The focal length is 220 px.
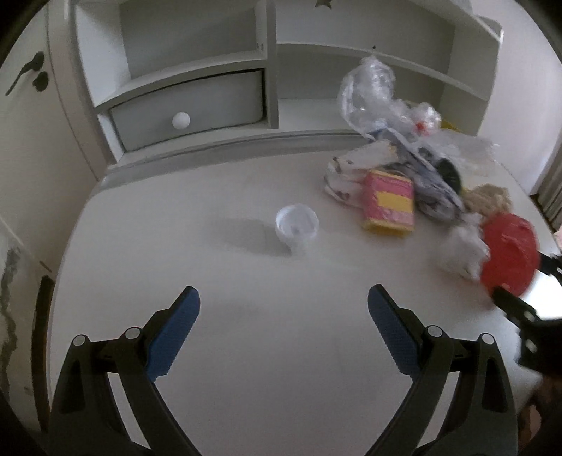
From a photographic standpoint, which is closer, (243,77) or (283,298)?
(283,298)

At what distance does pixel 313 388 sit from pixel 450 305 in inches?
4.86

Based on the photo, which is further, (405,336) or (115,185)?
(115,185)

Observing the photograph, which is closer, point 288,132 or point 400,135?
point 400,135

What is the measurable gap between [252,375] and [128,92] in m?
0.33

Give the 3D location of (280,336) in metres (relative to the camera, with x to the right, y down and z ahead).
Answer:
(0.000, 0.068, 0.123)

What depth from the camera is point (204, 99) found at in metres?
0.24

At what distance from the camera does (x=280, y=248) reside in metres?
0.16

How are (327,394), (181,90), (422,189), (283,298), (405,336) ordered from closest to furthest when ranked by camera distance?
(405,336) → (327,394) → (283,298) → (422,189) → (181,90)

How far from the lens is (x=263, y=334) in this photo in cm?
12.4

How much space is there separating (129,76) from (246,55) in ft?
0.76

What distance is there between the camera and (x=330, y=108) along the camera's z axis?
34.0cm

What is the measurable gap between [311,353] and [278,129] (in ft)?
0.88

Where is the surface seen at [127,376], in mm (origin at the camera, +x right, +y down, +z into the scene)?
(-46, 45, 41)

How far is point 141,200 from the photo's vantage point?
20.0 cm

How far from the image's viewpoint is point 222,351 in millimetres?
116

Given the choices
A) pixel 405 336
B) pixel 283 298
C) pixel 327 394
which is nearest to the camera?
pixel 405 336

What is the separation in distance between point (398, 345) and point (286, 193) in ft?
0.53

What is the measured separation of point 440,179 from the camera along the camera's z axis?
16.3 cm

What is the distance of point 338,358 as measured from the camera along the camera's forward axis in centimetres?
11.3

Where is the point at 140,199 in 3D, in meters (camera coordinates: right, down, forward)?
(-0.154, -0.031, 0.201)

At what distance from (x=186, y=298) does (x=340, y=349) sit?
0.10m

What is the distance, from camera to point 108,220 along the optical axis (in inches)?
7.16
